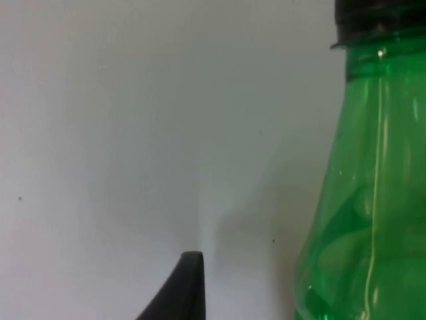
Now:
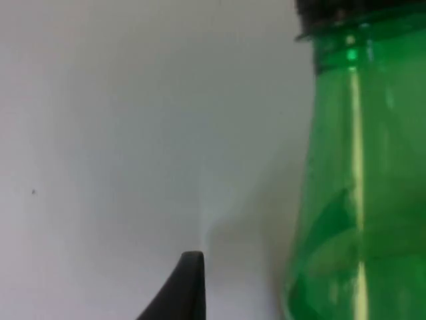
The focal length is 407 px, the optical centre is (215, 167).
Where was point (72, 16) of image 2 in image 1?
[65, 23]
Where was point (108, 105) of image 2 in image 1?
[98, 111]
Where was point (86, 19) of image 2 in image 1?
[79, 27]
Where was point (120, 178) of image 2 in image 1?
[107, 182]
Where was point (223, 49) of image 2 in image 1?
[212, 62]
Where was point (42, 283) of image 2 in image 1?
[26, 282]
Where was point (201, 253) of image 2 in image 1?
on the gripper
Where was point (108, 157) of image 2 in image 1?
[95, 162]
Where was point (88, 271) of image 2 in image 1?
[72, 271]
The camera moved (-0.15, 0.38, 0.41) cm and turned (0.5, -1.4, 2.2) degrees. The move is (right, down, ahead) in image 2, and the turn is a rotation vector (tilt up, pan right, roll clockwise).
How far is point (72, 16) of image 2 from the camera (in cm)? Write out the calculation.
Same point in image 1: (65, 23)
Lens distortion: small
With the camera's turn undone = (65, 23) rotated by (-0.5, 1.4, -2.2) degrees = (71, 34)
Disparity in y = 34 - 16 = 18 px
Pixels from centre = 34 - 167 = -133 px
Depth = (focal length × move down - pixels from centre × move ahead) / disparity = (407 × 0.38 - (-133) × 0.41) / 18 = (154.66 - (-54.53)) / 18 = 209.19 / 18 = 11.6 cm
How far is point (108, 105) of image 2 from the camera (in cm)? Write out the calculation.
Same point in image 1: (98, 111)
Lens distortion: small
With the camera's turn undone = (98, 111) rotated by (-0.5, 1.4, -2.2) degrees = (107, 119)
Disparity in y = 119 - 105 = 14 px
Pixels from centre = 119 - 167 = -48 px
Depth = (focal length × move down - pixels from centre × move ahead) / disparity = (407 × 0.38 - (-48) × 0.41) / 14 = (154.66 - (-19.68)) / 14 = 174.34 / 14 = 12.5 cm
